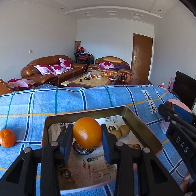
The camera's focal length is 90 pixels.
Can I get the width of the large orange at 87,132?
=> 3.2 cm.
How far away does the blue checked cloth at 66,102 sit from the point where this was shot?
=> 24.5 cm.
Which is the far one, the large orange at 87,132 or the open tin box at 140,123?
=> The open tin box.
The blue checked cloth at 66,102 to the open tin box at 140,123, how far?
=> 19.2 cm.
